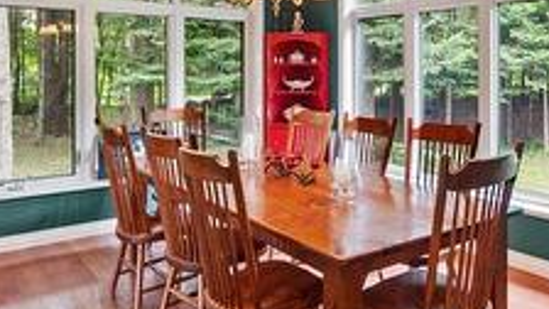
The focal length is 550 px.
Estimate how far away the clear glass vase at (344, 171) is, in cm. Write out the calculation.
Endpoints: (345, 144), (345, 199)
True size ≈ 26.5 cm
Size in the image = 199 - 144 = 55 px
Depth = focal length * true size / size in the image = 550 * 26.5 / 55 = 265.0 cm
